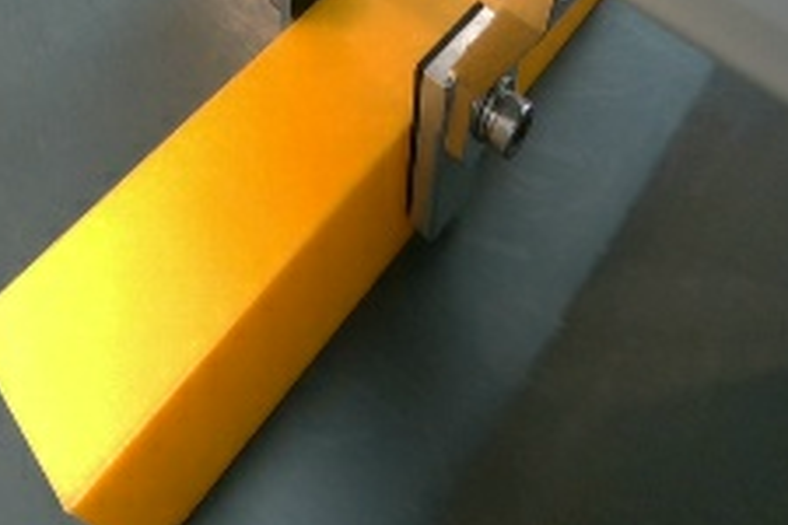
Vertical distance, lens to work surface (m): 0.13
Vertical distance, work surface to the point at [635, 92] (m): 0.00
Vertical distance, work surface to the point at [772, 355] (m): 0.04
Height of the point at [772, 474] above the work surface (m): 0.05
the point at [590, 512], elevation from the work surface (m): 0.03
